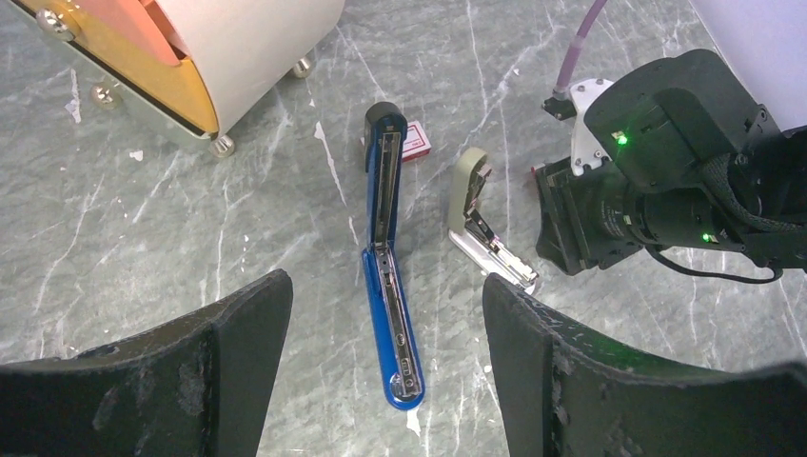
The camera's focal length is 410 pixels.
What is the distance between the camera and the stapler near 384,123? Report lengths in m. Reply in plain English. I'd estimate 0.288 m.
Relative to the gripper, how far over to the left or right is the stapler near 384,123? Report lengths in m. Reply in plain English. About 0.008 m to the left.
